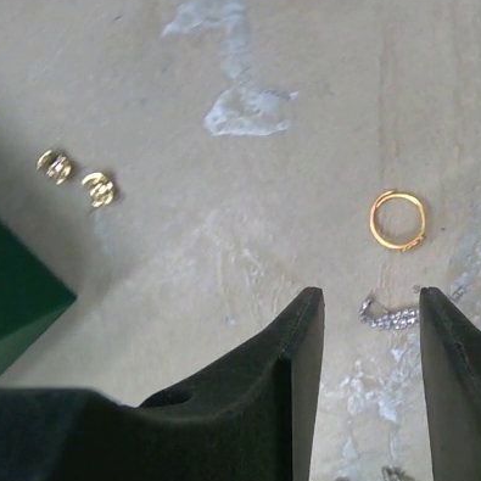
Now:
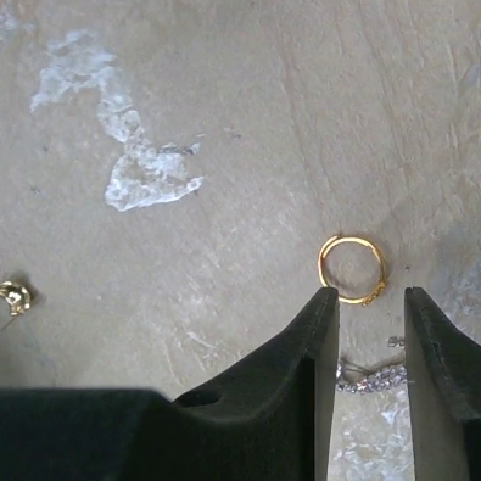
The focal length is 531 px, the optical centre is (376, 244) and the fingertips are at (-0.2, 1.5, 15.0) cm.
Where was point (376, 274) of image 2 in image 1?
[416, 228]
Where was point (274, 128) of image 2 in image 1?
[362, 93]
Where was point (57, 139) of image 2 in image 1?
[177, 64]
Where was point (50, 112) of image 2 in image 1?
[177, 41]
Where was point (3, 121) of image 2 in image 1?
[134, 39]
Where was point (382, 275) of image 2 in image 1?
[422, 231]
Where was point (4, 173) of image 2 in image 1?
[121, 82]
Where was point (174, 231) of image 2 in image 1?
[256, 161]
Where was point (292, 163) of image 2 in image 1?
[369, 125]
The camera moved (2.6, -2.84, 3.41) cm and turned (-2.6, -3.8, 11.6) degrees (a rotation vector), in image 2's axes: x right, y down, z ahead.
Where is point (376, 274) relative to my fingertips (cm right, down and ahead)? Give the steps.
Same point in image 1: (416, 228)
Lens distortion: small
With the camera's turn undone = (416, 228) rotated by (2.6, 3.8, -11.6) degrees = (445, 192)
Parallax in y = 192 - 274 = -82 px
Pixels from centre = 192 - 244 = -52 px
Depth = (focal length * move down - pixels from centre * move ahead) / parallax = (531 * (-2.84) - (-52) * 3.41) / (-82) = (-1508.04 - (-177.32)) / (-82) = -1330.72 / (-82) = 16.2 cm
Right of the camera = (x - centre x) * depth / focal length = (376 - 376) * 16.2 / 531 = 0.0 cm
Down from the camera = (y - centre y) * depth / focal length = (274 - 244) * 16.2 / 531 = 0.9 cm
From the fingertips = (right, down, depth) - fingertips = (0.0, 0.9, 16.2) - (-0.2, 1.5, 15.0) = (0.2, -0.6, 1.2) cm
Between the fingers? maybe
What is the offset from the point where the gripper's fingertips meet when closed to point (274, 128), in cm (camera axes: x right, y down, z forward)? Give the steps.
Same point in image 1: (362, 93)
Lens distortion: small
With the camera's turn undone = (362, 93) rotated by (2.6, 3.8, -11.6) degrees = (364, 69)
Parallax in x = 364 - 274 = 90 px
Pixels from centre = 364 - 376 = -12 px
Depth = (focal length * move right - pixels from centre * move ahead) / parallax = (531 * 2.6 - (-12) * 3.41) / 90 = (1380.6 - (-40.92)) / 90 = 1421.52 / 90 = 15.8 cm
Right of the camera = (x - centre x) * depth / focal length = (274 - 376) * 15.8 / 531 = -3.0 cm
Down from the camera = (y - centre y) * depth / focal length = (128 - 244) * 15.8 / 531 = -3.5 cm
From the fingertips = (right, down, depth) - fingertips = (-3.0, -3.5, 15.8) - (-0.2, 1.5, 15.0) = (-2.8, -5.0, 0.8) cm
Between the fingers? no
